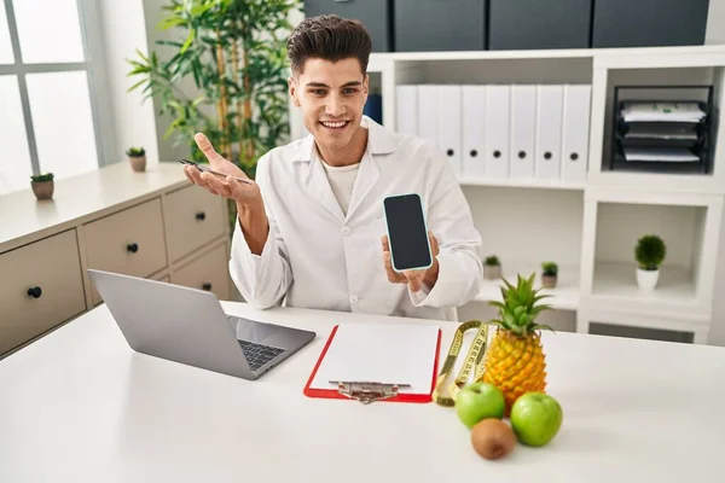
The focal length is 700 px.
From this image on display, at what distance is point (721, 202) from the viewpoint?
2.34m

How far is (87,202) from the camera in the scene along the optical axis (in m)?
2.20

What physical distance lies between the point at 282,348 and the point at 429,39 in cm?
152

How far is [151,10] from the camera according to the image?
2926 mm

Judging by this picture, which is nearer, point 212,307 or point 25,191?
point 212,307

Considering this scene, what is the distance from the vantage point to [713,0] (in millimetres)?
2424

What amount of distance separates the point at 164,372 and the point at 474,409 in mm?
610

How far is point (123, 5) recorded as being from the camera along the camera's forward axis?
288cm

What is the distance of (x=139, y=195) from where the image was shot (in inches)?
90.0

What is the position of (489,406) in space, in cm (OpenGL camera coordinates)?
(20, -25, -107)

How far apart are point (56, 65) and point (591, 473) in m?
2.52

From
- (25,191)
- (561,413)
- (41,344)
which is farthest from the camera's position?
(25,191)

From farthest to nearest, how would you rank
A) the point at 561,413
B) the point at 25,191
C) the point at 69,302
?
the point at 25,191 > the point at 69,302 > the point at 561,413

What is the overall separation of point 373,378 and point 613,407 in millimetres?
409

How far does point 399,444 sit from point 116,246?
1.42 metres

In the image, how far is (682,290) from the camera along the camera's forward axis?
2.57 meters

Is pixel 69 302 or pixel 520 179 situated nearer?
pixel 69 302

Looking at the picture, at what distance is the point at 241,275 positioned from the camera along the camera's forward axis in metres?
1.62

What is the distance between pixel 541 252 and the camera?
9.59ft

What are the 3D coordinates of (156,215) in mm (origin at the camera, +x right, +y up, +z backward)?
(-704, 89, -2385)

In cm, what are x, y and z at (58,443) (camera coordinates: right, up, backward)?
(-49, -32, -112)

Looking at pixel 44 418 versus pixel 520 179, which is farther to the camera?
pixel 520 179

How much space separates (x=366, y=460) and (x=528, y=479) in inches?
9.1
